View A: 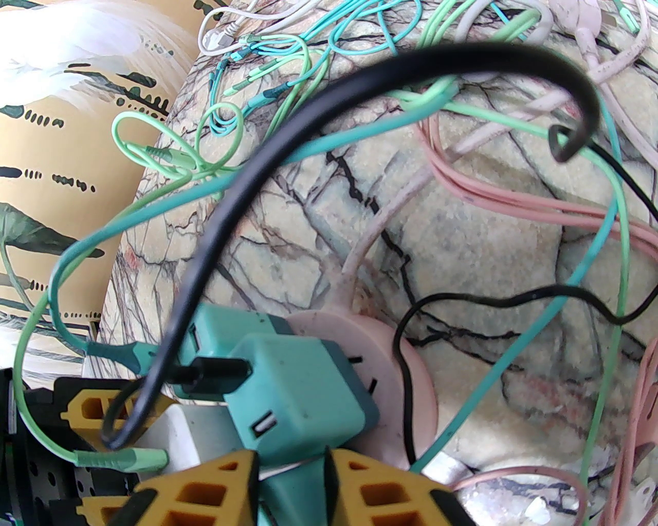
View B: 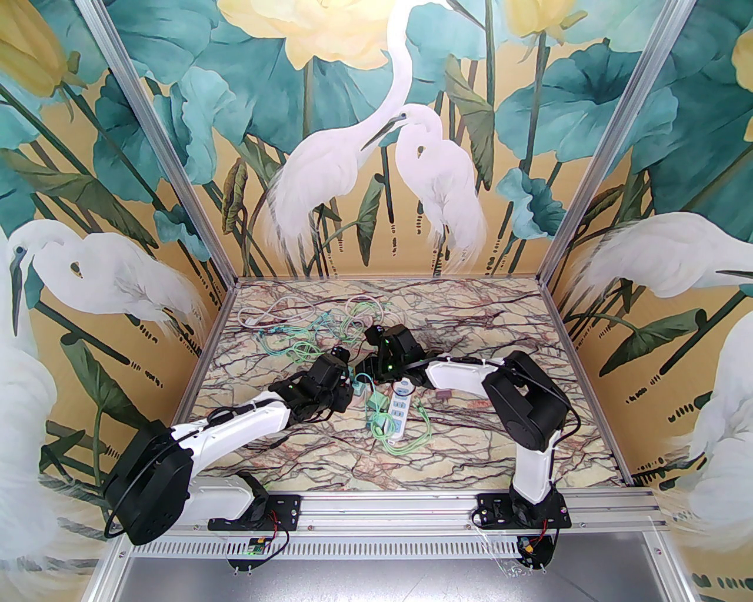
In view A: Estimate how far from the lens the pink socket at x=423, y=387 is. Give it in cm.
12.4
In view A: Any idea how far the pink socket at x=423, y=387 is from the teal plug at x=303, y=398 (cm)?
5.6
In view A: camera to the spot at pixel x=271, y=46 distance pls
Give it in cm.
27.2
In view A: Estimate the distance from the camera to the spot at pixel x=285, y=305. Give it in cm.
20.3
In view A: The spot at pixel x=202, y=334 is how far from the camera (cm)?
12.1
